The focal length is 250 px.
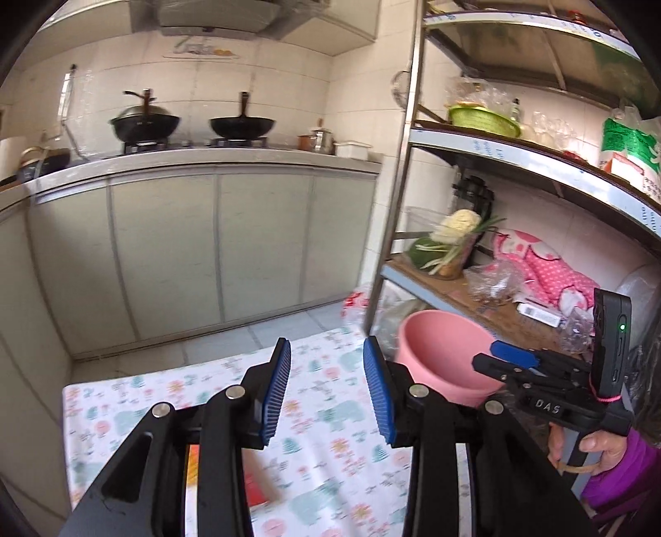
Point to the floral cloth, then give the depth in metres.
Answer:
[331,455], 0.251 metres

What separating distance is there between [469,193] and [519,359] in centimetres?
66.2

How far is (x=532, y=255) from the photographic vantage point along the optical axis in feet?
1.967

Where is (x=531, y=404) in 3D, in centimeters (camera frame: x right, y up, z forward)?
(14.9, -9.0, 12.6)

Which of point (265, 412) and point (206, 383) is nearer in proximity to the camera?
point (265, 412)

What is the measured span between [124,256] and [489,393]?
1059mm

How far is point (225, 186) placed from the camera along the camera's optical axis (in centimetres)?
80.8

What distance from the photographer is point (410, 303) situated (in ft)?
2.686

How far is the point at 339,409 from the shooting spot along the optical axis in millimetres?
314

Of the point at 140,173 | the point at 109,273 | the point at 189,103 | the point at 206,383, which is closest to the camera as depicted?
the point at 206,383

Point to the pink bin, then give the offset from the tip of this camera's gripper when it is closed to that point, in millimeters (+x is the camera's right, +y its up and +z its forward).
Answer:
(446,359), offset (268, -144, 386)

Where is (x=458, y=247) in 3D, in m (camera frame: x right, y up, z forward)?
(0.337, 0.088, 0.601)

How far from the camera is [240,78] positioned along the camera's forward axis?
1025mm

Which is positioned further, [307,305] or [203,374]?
[307,305]

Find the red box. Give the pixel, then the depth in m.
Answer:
(256, 488), 0.197 m

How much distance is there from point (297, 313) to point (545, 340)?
110.1 centimetres

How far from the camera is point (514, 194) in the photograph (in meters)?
0.675

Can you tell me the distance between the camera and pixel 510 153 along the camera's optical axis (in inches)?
14.82

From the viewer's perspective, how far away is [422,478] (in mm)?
45

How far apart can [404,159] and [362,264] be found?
2.727 feet
